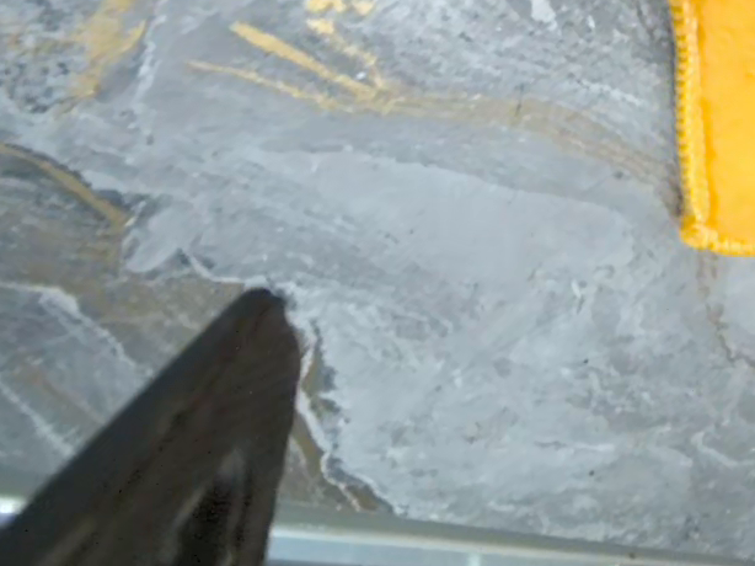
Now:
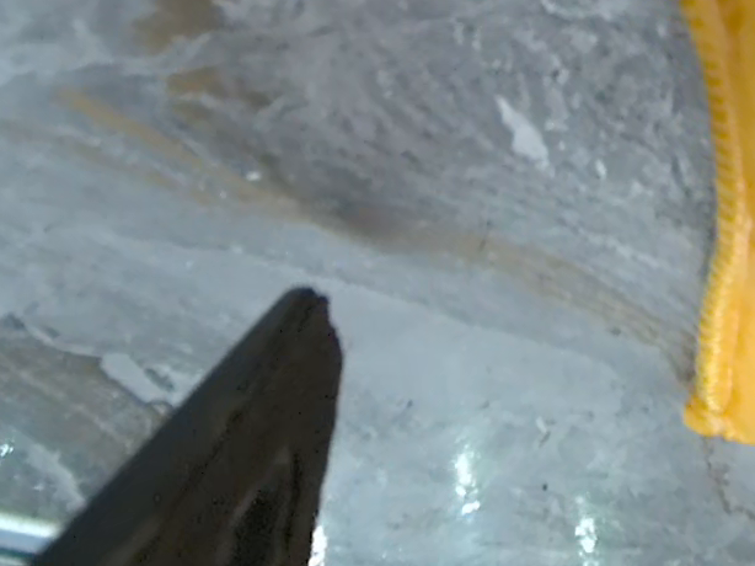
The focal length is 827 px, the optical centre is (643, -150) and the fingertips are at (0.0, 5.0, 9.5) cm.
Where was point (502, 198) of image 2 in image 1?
[528, 62]
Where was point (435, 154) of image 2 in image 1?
[481, 31]
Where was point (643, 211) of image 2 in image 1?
[623, 54]
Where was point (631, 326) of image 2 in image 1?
[629, 168]
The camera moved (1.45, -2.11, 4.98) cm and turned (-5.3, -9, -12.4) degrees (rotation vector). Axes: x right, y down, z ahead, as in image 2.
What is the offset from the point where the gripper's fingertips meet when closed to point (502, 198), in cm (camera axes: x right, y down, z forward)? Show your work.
In image 1: (528, 62)
Lens distortion: small
Without the rotation = (528, 62) rotated by (5.3, 9, 12.4) degrees = (625, -34)
Disparity in y = -34 - 198 = -232 px
Pixels from centre = -34 - (-150) = 116 px
Depth = (focal length * move down - pixels from centre * move ahead) / disparity = (827 * (-2.11) - 116 * 4.98) / (-232) = (-1744.97 - 577.68) / (-232) = -2322.65 / (-232) = 10.0 cm
Right of the camera ~ -1.7 cm
Down from the camera ~ 3.9 cm
From the fingertips = (right, down, depth) - fingertips = (-1.7, 3.9, 10.0) - (0.0, 5.0, 9.5) = (-1.7, -1.1, 0.5) cm
Would closing now pinch that exact spot? maybe
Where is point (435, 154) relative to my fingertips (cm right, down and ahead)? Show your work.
In image 1: (481, 31)
Lens distortion: small
Without the rotation = (481, 31) rotated by (5.3, 9, 12.4) degrees = (588, -74)
Disparity in y = -74 - 154 = -228 px
Pixels from centre = -74 - (-150) = 76 px
Depth = (focal length * move down - pixels from centre * move ahead) / disparity = (827 * (-2.11) - 76 * 4.98) / (-228) = (-1744.97 - 378.48) / (-228) = -2123.45 / (-228) = 9.3 cm
Right of the camera ~ -2.3 cm
Down from the camera ~ 3.2 cm
From the fingertips = (right, down, depth) - fingertips = (-2.3, 3.2, 9.3) - (0.0, 5.0, 9.5) = (-2.3, -1.8, -0.2) cm
Would closing now pinch that exact spot? maybe
